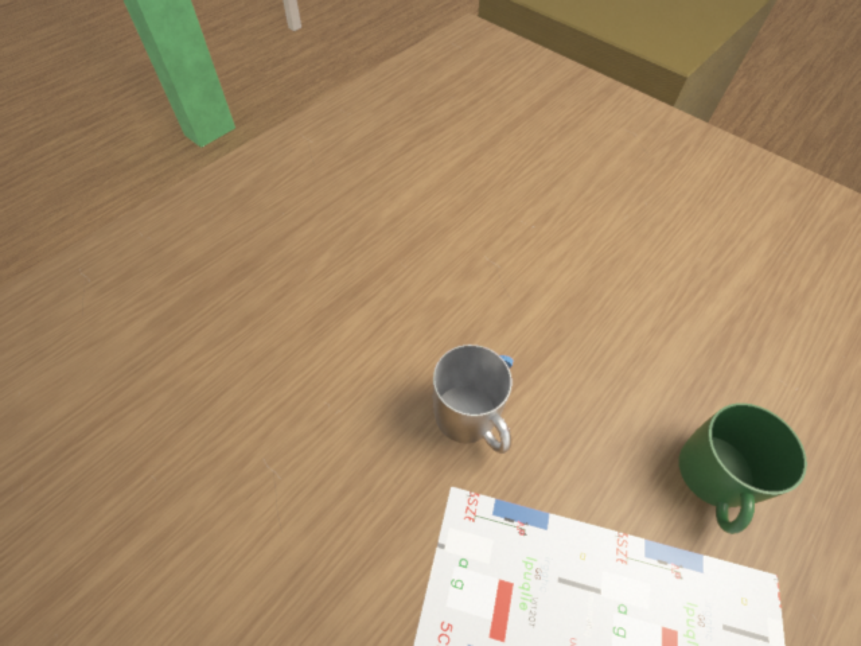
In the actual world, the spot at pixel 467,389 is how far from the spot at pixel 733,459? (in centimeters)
27.1 cm
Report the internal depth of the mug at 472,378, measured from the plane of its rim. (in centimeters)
8.0 cm
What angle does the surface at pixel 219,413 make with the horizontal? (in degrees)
0°
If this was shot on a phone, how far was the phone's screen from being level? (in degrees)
32°
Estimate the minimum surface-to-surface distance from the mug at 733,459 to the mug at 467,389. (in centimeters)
16.8 cm
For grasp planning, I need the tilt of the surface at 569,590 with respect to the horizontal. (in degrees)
0°
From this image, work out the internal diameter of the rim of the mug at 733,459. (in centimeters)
7.7 cm
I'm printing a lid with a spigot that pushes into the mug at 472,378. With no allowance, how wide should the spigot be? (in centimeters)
6.8 cm
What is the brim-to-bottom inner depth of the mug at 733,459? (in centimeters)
7.0 cm
